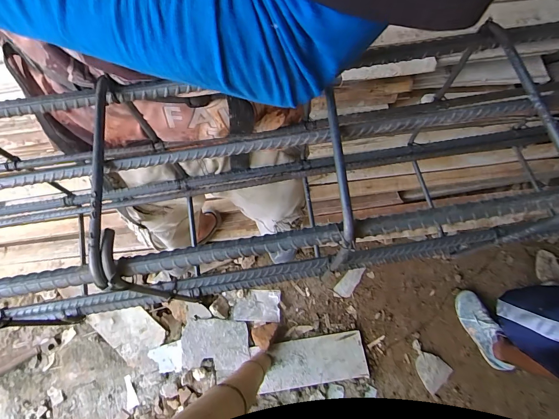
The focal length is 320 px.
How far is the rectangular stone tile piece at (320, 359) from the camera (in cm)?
113.2
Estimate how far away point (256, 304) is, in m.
1.217
